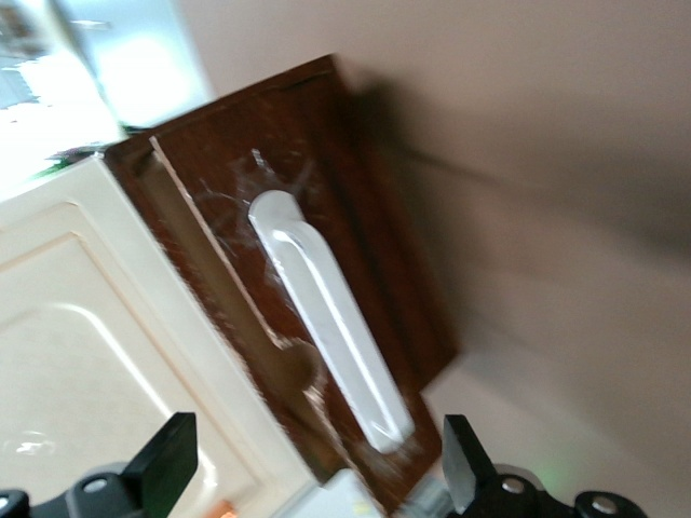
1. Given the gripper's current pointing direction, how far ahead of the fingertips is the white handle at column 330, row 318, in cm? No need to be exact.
That'd be 12 centimeters.
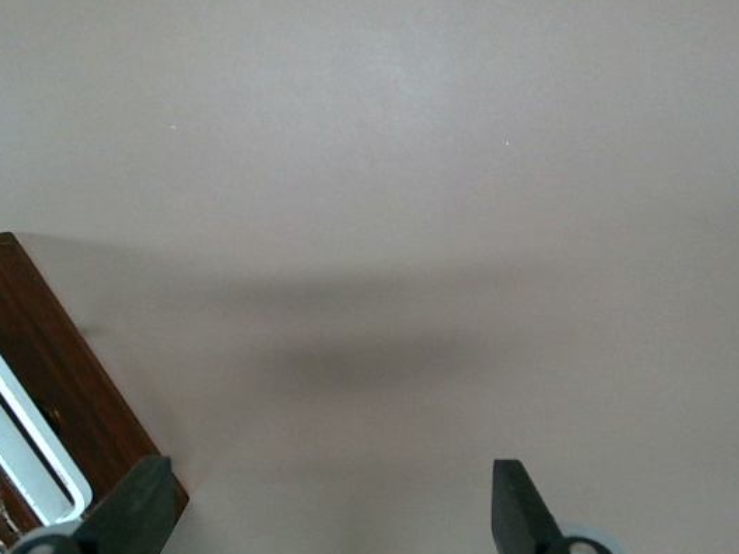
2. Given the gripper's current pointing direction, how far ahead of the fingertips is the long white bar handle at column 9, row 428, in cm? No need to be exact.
That'd be 26 centimeters.
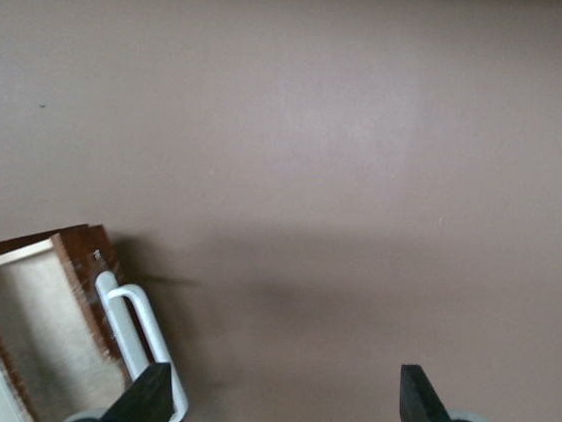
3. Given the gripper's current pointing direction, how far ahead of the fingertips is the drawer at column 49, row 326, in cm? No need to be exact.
That'd be 28 centimeters.
